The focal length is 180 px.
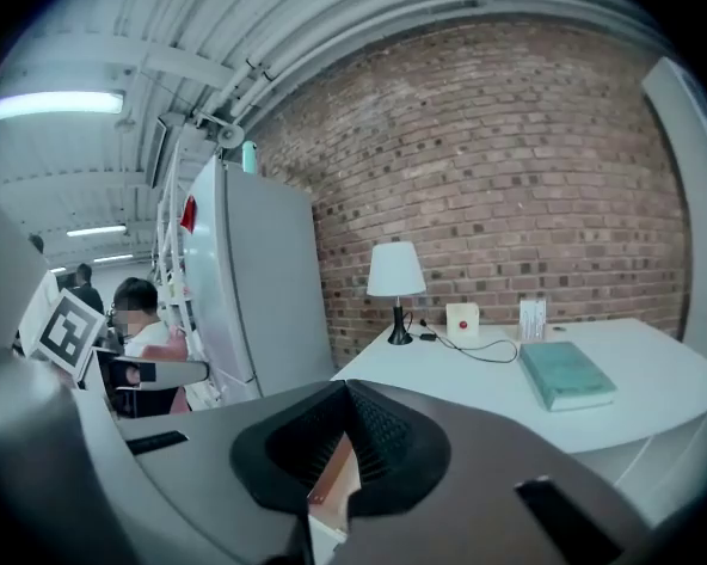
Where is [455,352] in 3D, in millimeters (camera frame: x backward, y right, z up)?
(-488, 313, -213)

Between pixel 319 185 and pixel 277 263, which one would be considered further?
pixel 319 185

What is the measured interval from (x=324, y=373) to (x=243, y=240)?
777 mm

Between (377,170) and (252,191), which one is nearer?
(252,191)

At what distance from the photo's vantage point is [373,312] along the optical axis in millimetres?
904

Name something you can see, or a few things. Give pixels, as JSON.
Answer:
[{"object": "strip light", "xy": [60, 104]}]

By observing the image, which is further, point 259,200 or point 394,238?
point 394,238

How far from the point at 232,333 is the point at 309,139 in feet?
3.79

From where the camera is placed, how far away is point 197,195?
537 millimetres

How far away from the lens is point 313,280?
0.91m

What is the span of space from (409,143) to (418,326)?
0.83 meters

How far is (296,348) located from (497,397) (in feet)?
2.47

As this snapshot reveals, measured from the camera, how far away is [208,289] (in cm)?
56.2

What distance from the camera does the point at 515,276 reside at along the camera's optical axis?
579 mm

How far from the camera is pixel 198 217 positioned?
21.43 inches

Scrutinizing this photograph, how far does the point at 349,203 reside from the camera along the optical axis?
891mm

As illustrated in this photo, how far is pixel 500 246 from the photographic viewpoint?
0.59 m

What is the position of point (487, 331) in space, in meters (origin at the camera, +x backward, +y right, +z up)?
(-0.584, 0.513, -0.182)
